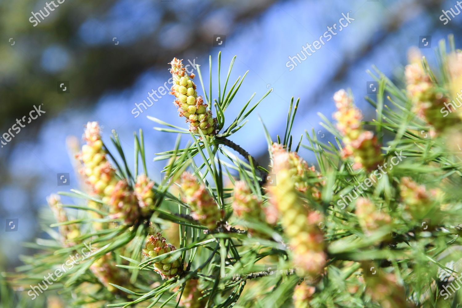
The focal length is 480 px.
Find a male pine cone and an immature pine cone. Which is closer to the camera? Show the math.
Male pine cone: at (190, 100), depth ~ 19.8 cm
Immature pine cone: at (297, 219), depth ~ 13.4 cm
Comparison: 13.4 < 19.8
Closer to the camera: immature pine cone
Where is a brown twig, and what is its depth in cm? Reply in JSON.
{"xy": [245, 155], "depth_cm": 20.6}
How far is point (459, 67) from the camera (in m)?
0.16
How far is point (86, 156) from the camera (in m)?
0.16
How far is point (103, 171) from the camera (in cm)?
15.6
